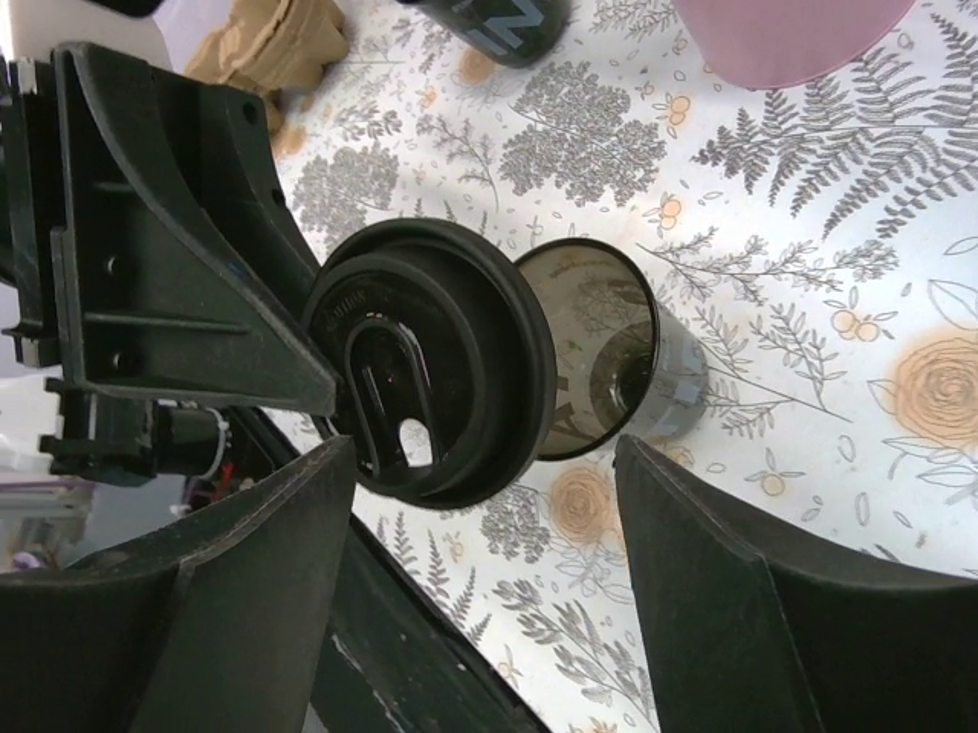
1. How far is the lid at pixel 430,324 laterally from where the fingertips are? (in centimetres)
1.4 centimetres to the left
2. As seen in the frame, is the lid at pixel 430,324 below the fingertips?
No
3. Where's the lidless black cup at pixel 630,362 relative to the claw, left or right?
Right
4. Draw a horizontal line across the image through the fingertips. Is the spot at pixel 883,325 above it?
Yes
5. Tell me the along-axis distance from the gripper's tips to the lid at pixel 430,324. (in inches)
About 1.2 inches
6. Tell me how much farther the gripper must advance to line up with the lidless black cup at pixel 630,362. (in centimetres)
About 12.5 centimetres
